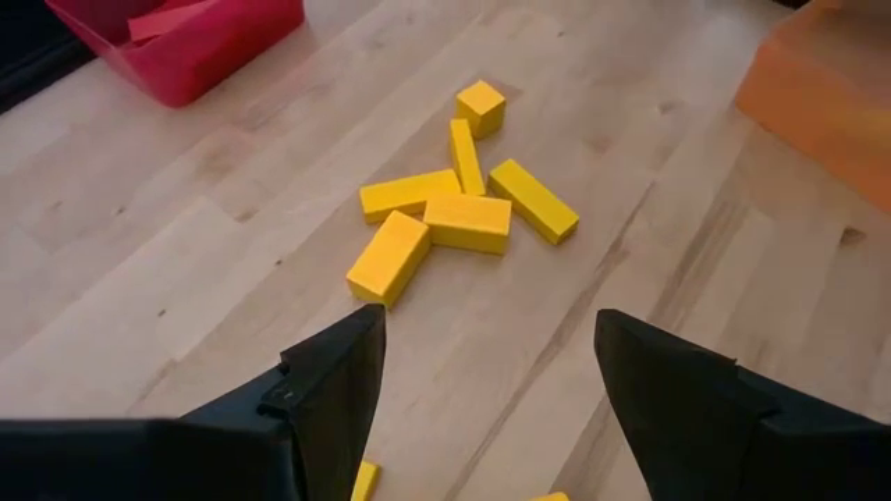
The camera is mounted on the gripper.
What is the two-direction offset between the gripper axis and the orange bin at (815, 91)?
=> 278 millimeters to the right, then 57 millimeters up
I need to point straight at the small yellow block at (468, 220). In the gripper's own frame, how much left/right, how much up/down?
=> 2 millimeters to the right, then 29 millimeters down
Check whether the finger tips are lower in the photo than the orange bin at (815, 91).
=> yes
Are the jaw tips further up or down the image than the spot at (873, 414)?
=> up
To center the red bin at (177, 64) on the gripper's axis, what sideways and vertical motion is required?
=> 236 millimeters to the left, then 78 millimeters up
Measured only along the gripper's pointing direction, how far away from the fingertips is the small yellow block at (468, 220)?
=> roughly 206 millimeters
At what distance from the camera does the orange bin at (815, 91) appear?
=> roughly 352 millimeters
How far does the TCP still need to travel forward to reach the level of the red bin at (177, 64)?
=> roughly 303 millimeters
